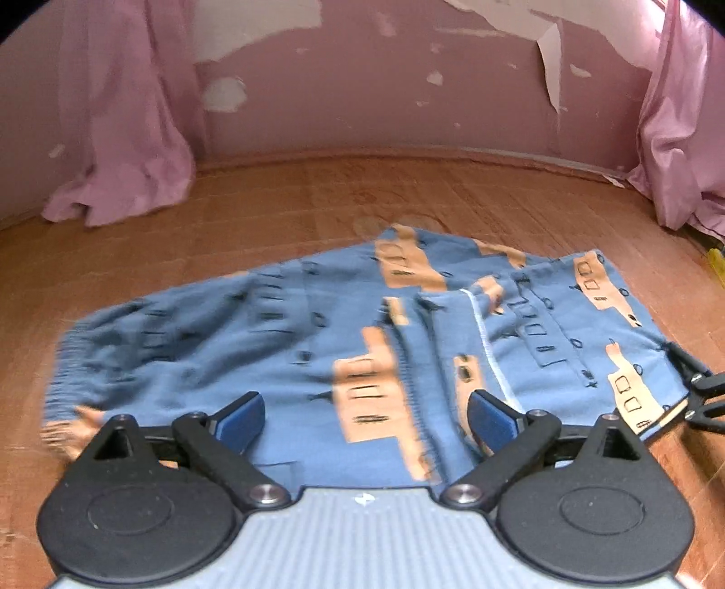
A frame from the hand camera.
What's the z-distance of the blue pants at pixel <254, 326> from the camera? 20.1 cm
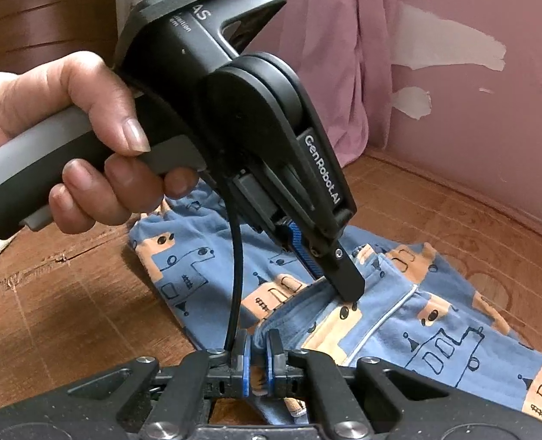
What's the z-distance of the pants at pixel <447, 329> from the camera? 19.8 cm
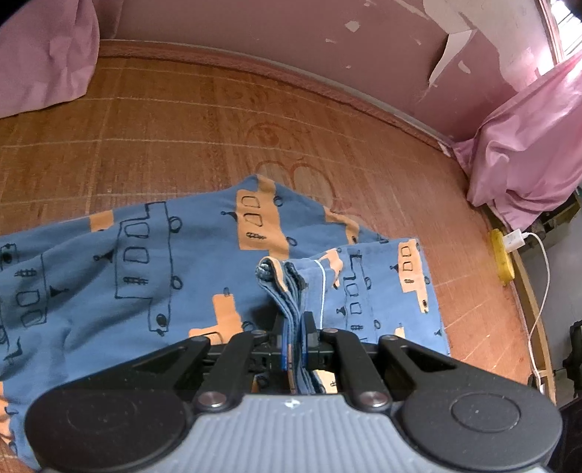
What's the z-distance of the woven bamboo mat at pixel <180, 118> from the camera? 25.4 cm
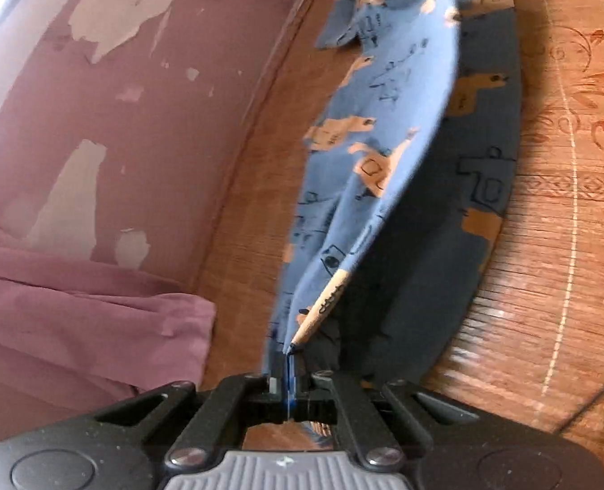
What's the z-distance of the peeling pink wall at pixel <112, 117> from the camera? 47.1 cm
